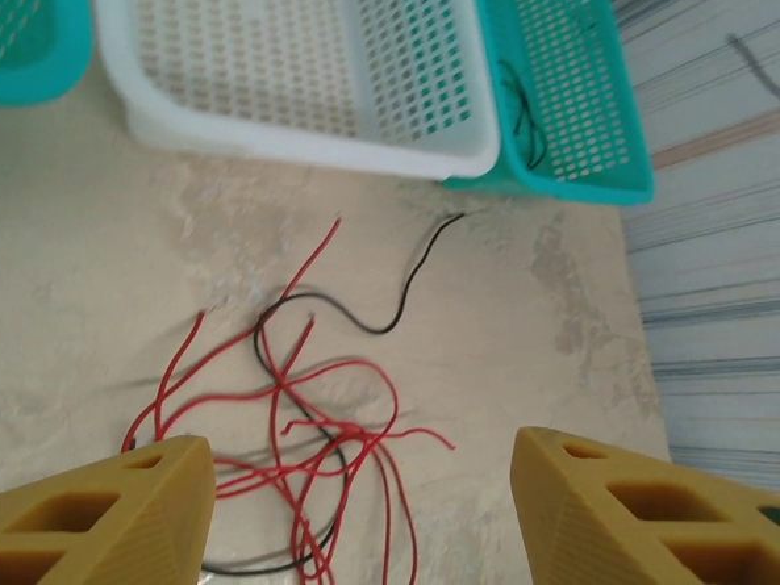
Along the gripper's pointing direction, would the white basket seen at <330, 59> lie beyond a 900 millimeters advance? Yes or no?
No.
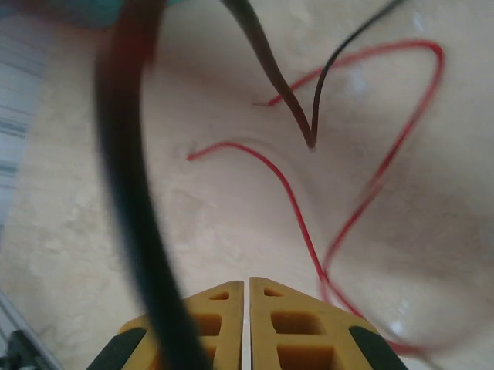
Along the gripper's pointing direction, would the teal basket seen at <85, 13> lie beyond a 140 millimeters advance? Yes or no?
Yes.
